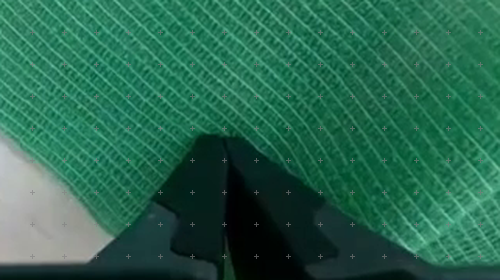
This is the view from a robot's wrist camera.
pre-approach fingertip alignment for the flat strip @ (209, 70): 4 mm left, then 20 mm up
